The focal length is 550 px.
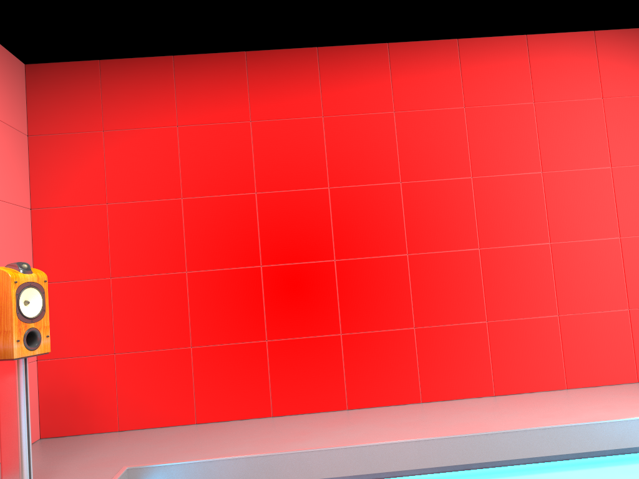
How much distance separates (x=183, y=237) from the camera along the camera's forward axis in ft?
12.2

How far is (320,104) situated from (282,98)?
0.87 feet

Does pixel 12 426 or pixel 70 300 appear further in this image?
pixel 70 300

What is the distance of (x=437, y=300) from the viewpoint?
3765 millimetres

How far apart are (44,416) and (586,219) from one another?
3.87 meters

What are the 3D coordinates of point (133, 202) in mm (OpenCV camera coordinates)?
(-1250, -250, 3726)

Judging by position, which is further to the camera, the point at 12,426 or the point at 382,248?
the point at 382,248

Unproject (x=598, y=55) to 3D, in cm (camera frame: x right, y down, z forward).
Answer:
(200, -132, 396)

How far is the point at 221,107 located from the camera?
3.81m

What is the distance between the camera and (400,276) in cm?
377

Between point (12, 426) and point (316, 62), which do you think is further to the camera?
point (316, 62)

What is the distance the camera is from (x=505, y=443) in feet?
9.57

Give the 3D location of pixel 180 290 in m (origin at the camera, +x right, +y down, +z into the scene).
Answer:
(-0.93, 0.34, 3.69)

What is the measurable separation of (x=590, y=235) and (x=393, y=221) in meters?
1.38

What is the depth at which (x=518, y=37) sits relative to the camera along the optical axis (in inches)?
155

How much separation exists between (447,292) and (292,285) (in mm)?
1051

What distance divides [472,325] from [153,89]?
272 centimetres

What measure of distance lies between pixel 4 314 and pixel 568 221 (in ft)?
11.3

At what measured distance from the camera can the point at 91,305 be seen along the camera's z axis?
3656 millimetres

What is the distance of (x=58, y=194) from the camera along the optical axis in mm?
3704

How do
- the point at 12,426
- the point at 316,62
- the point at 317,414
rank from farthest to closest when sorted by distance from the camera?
the point at 316,62 > the point at 317,414 > the point at 12,426

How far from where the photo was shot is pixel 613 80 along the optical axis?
156 inches

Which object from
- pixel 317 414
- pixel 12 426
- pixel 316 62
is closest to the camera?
pixel 12 426
